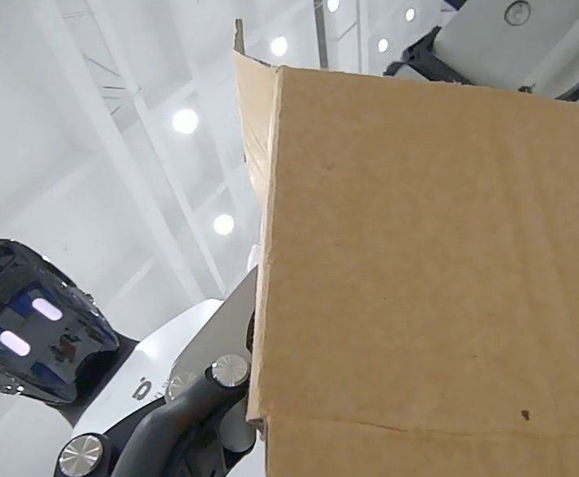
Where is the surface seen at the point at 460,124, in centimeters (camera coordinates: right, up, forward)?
(3.6, 2.5, 8.4)

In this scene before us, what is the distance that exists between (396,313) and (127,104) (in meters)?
3.92

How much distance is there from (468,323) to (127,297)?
4.25 m

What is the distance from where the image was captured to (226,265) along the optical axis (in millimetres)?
4460

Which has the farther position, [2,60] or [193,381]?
[2,60]

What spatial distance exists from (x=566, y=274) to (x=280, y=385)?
0.06 meters

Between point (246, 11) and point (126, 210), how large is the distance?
92.47 inches

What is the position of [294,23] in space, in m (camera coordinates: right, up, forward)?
(0.035, 2.424, 4.429)

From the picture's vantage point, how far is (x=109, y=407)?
13.74 inches

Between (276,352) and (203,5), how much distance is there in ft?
14.27

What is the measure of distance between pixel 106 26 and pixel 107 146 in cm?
98.1

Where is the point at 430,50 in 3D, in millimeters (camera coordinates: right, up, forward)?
(53, 72, 148)

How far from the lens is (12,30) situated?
9.551ft

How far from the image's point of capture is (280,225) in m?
0.07

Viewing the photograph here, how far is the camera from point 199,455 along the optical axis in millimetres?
73

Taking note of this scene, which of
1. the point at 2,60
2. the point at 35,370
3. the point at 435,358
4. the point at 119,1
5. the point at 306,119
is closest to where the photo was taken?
the point at 435,358

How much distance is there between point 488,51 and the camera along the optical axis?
137 mm

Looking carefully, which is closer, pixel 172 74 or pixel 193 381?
pixel 193 381

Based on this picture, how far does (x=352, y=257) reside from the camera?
6.7 cm

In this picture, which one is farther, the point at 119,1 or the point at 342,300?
the point at 119,1

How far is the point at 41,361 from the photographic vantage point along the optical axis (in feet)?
1.51

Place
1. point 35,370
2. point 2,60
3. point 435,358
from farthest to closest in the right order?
point 2,60
point 35,370
point 435,358

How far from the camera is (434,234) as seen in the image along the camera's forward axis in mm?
71
